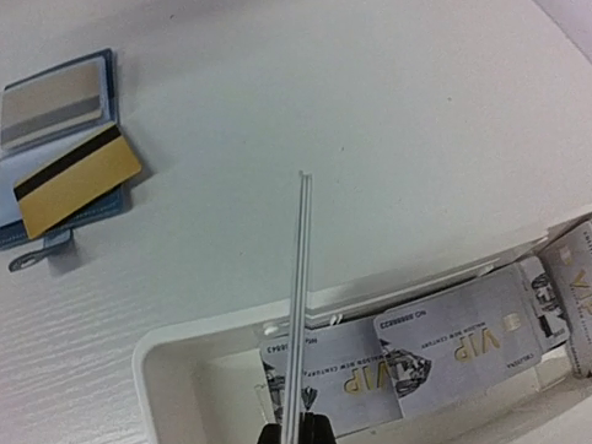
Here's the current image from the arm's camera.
What distance separates pixel column 365, row 229 from the camera?
25.3 centimeters
From this vantage point, how far off is pixel column 41, row 389?
20.4 centimeters
Checking: how far is pixel column 155, row 384 from my camera right now?
16.1 centimeters
